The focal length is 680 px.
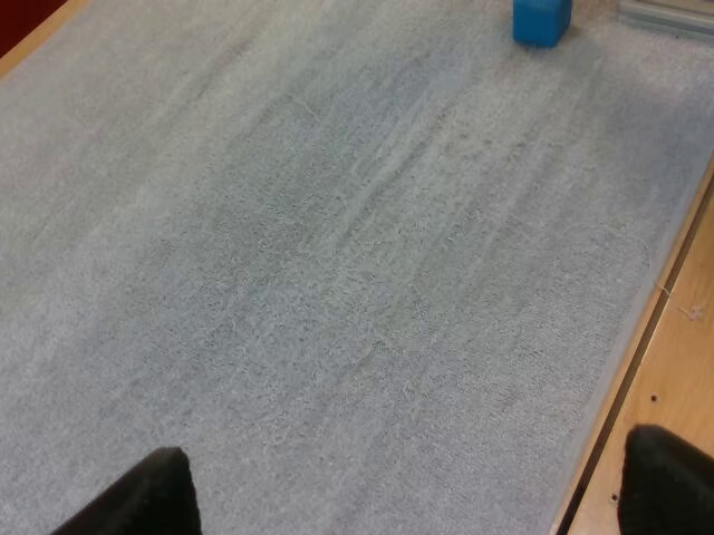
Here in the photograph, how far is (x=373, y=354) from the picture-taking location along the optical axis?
0.463 m

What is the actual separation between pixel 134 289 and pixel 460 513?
29.7 centimetres

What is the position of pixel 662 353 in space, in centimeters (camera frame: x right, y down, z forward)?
(18.4, 4.7, 43.3)

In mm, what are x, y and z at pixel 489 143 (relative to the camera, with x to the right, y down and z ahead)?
(96, -111, 555)

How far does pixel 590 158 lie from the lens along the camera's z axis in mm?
529

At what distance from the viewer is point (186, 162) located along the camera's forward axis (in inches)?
23.51

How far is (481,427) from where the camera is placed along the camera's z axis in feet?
1.390

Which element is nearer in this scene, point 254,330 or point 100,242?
point 254,330

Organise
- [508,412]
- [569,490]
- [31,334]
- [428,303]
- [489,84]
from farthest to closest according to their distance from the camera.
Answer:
[489,84]
[31,334]
[428,303]
[508,412]
[569,490]

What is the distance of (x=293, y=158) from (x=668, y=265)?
30.6cm

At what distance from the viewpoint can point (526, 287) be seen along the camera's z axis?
0.475 meters

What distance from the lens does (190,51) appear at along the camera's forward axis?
2.245 ft

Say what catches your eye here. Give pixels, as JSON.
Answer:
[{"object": "metal rail", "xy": [669, 15]}]

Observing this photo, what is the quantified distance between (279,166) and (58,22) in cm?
36.7

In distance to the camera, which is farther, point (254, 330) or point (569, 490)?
point (254, 330)

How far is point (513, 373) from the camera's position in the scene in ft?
1.445

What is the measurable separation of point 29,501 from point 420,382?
264 mm

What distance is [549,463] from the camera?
40.6 centimetres
